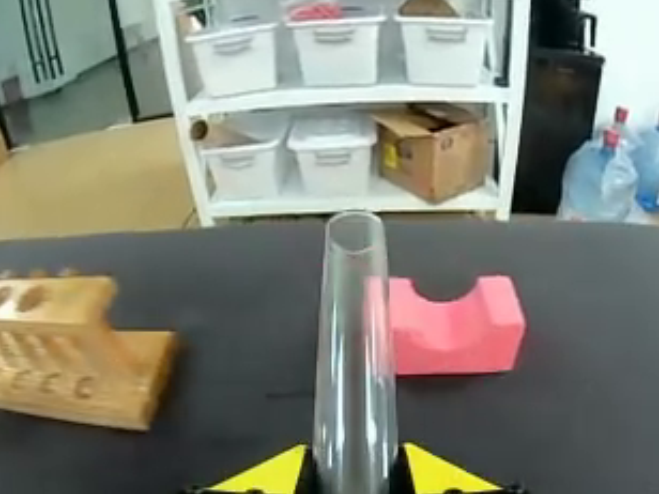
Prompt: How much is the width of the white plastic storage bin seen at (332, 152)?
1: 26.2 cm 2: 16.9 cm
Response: 1

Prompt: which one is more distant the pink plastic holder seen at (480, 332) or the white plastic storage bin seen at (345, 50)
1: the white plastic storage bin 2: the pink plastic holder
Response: 1

